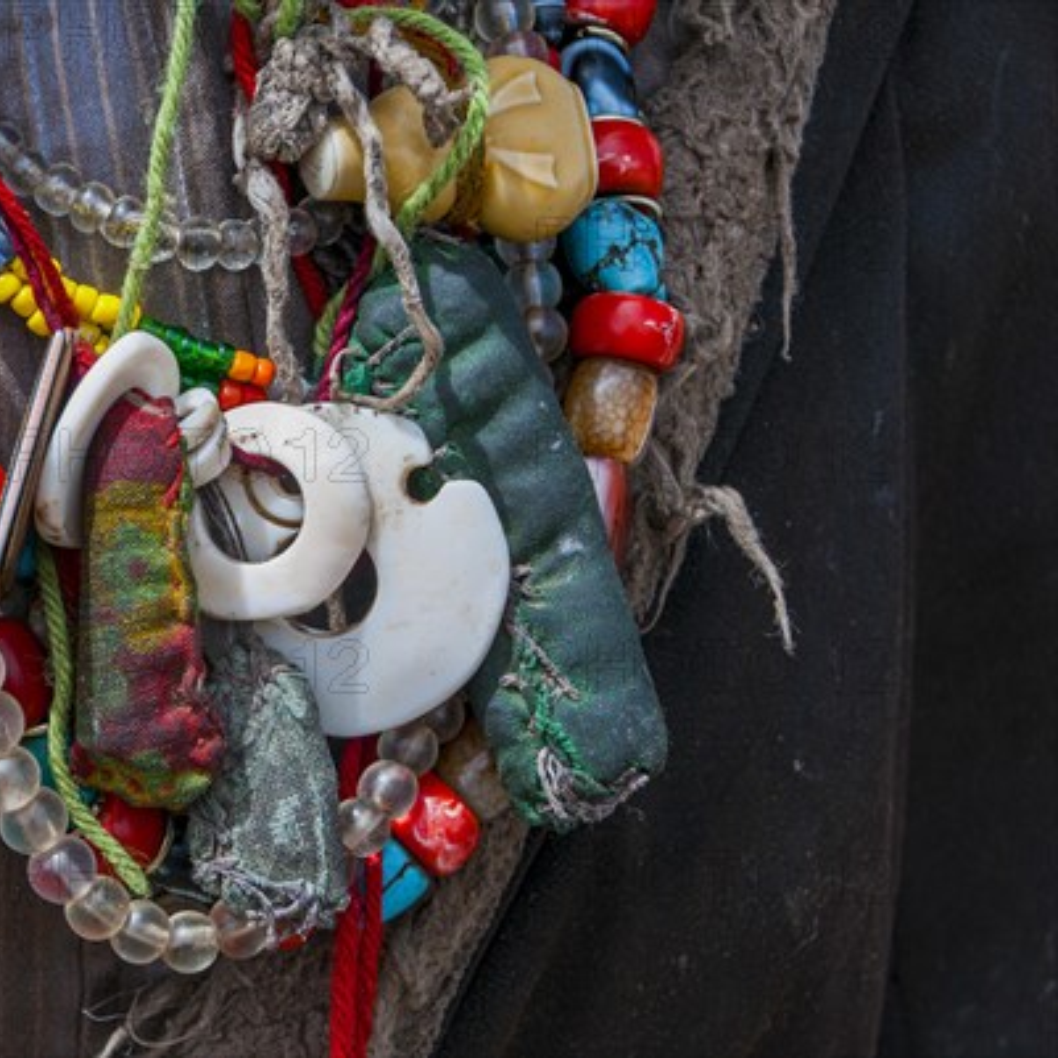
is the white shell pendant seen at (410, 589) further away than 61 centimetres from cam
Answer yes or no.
No
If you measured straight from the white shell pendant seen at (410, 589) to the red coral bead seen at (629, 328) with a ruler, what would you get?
5.0 centimetres
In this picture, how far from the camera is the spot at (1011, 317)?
49.9 centimetres
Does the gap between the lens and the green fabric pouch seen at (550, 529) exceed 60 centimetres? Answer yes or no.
No
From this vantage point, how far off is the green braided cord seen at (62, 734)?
38.1 centimetres
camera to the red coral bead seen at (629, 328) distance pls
40.4 centimetres
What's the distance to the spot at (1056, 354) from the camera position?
51.2 centimetres
